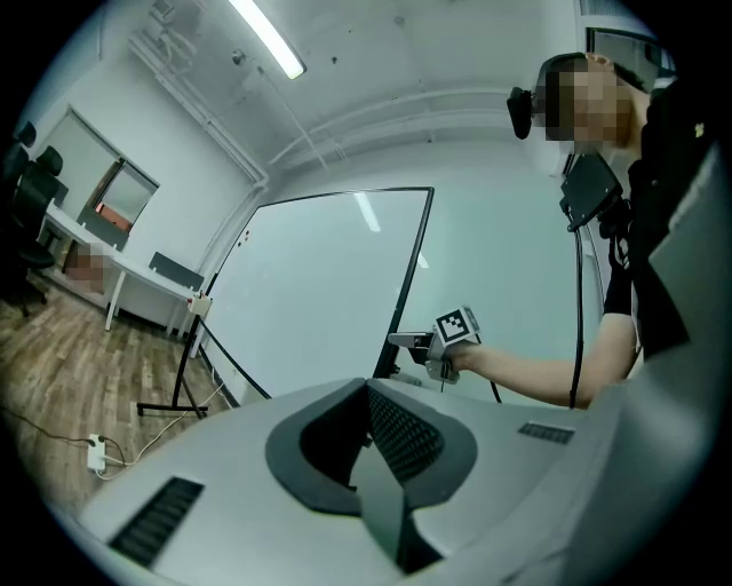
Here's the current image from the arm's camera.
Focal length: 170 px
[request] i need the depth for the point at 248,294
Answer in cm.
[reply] Its depth is about 70.3 cm.
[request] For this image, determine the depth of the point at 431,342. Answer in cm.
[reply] It's roughly 33.4 cm from the lens.
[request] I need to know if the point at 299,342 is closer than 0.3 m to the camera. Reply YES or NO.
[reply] NO
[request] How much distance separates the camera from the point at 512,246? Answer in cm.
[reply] Maybe 75.2 cm.
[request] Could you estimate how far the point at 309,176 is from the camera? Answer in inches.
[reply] The point at 309,176 sits about 92.5 in away.
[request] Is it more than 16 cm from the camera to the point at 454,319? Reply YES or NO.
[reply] YES
